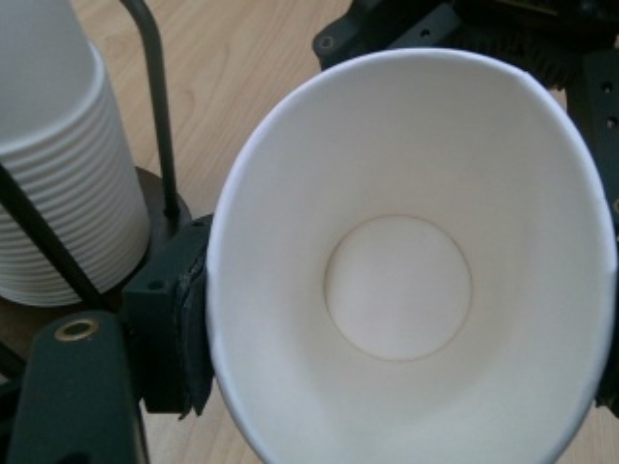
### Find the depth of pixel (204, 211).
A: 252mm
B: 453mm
A

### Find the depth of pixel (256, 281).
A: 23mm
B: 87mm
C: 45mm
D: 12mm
B

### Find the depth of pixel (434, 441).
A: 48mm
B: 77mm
B

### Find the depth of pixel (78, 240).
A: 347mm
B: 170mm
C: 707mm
B

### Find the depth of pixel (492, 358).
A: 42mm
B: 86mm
B

